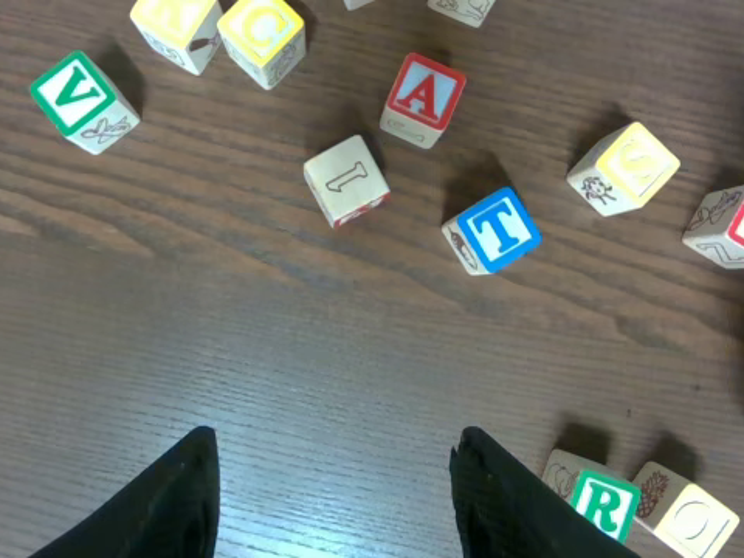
<question>If a cursor moved straight across the picture from left to right, would it pass the wooden cube at (344, 177) before the block at (78, 98)?</question>
<answer>no</answer>
<question>Suppose each object is pasted where the other one was. Is the block at (78, 98) now to the right or left of the wooden cube at (344, 177)?</question>
<answer>right</answer>
